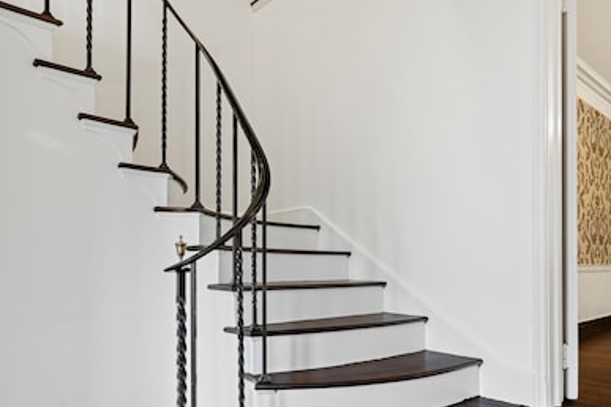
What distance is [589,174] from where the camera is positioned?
4.63m

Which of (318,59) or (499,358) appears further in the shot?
(318,59)

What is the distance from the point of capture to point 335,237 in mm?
3415

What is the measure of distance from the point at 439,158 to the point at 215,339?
143cm

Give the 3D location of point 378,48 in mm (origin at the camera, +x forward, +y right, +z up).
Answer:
(3189, 445, 920)

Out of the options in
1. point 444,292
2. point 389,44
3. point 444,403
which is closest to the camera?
point 444,403

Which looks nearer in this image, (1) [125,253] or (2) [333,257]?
(1) [125,253]

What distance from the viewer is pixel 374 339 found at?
7.99 ft

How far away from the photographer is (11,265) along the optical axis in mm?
2192

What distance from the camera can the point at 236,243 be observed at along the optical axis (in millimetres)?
1934

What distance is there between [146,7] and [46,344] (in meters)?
2.59

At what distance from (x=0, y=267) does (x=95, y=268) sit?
342 mm

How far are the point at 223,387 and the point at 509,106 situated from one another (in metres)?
1.78

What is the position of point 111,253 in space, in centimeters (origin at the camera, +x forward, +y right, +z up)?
(243, -84, -23)

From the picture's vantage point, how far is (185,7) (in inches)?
165

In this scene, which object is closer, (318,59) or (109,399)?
(109,399)

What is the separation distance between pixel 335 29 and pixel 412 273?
175 centimetres

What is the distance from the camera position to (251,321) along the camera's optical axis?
2231mm

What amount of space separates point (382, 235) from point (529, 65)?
1.22m

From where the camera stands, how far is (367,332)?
94.6 inches

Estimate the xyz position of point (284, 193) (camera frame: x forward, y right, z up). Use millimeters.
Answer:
(3976, -139, 67)

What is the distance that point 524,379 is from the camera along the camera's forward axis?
2.19m

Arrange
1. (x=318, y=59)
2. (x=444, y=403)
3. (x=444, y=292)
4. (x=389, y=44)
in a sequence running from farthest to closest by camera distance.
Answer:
(x=318, y=59)
(x=389, y=44)
(x=444, y=292)
(x=444, y=403)
